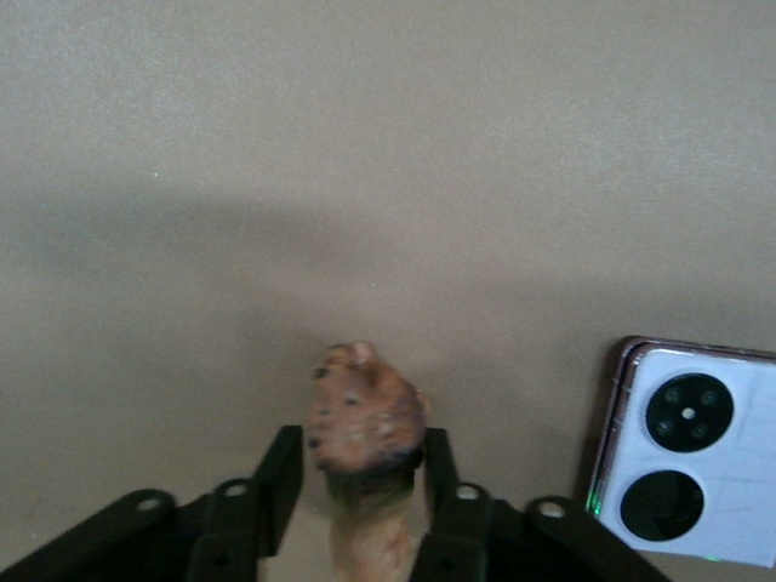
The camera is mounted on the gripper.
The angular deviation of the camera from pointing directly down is 11 degrees.
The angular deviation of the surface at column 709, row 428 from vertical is 88 degrees.
